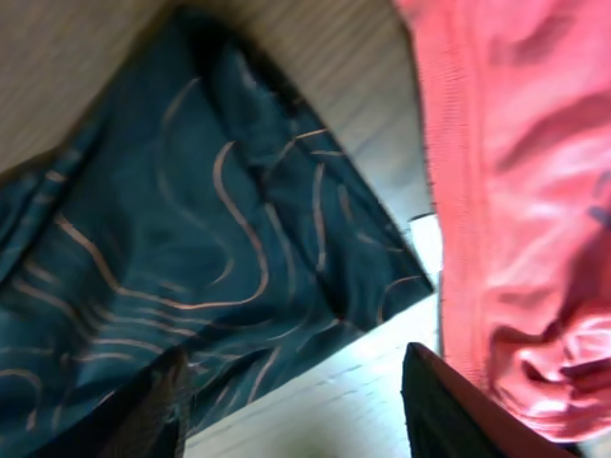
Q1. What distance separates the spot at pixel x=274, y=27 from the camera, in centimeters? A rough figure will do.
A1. 15 centimeters

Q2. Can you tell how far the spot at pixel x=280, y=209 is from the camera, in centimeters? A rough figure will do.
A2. 18 centimeters

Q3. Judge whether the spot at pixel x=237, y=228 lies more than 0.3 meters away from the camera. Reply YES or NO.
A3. NO

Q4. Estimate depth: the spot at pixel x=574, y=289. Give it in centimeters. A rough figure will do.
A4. 21 centimeters

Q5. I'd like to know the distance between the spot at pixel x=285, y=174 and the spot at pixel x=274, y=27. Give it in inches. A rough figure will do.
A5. 2 inches

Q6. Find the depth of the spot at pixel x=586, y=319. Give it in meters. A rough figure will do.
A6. 0.20 meters

